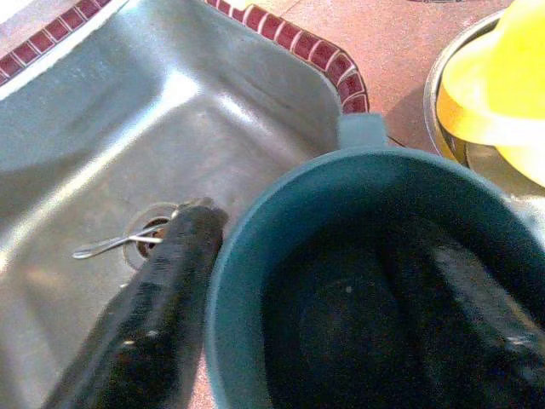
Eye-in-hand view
closest between the spot at pixel (485, 97) and the spoon at (116, 244) ... The spot at pixel (485, 97)
farther from lens, the spot at pixel (344, 127) or the spot at pixel (531, 187) ... The spot at pixel (531, 187)
depth reading for the spot at pixel (71, 115) ... 39 cm
